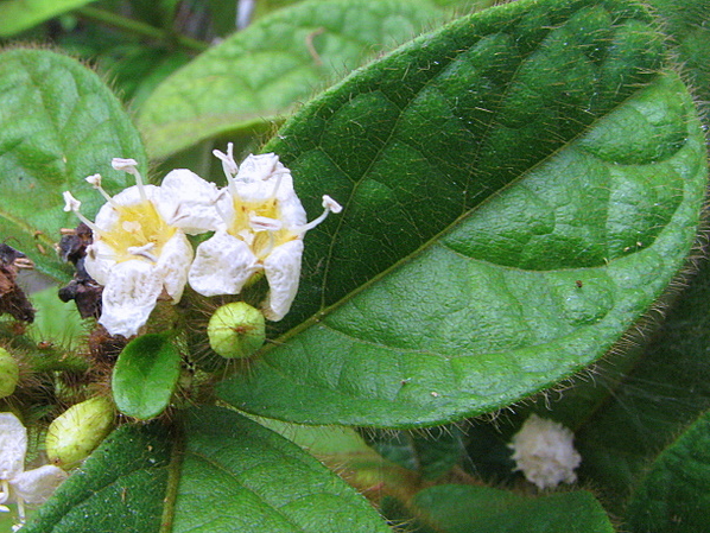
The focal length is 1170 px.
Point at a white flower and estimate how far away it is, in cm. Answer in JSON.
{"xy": [145, 243], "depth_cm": 10.2}
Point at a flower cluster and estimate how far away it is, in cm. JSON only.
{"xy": [197, 208], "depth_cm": 9.7}
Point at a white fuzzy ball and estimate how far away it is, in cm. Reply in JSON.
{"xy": [545, 452], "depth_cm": 13.0}
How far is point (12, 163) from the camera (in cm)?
12.3
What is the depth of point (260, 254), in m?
0.10
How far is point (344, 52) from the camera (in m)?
0.17
